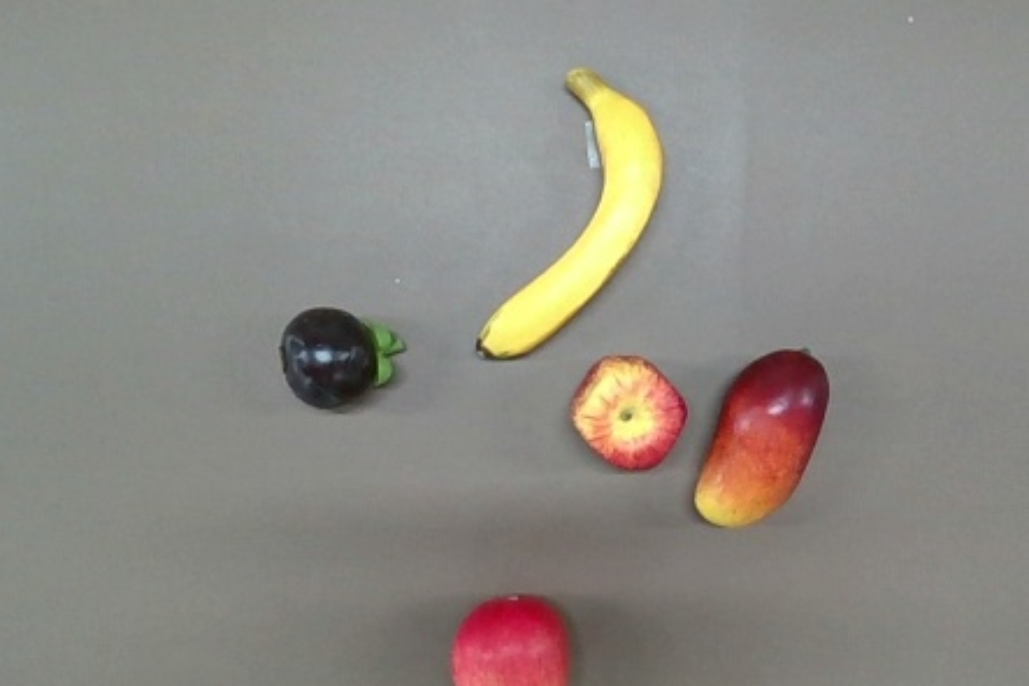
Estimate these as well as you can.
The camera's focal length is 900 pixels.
Planning a pinch grasp: is the small dark purple fruit narrower than the 4 centimetres finger gap?
A. Yes
B. No
Answer: B. No
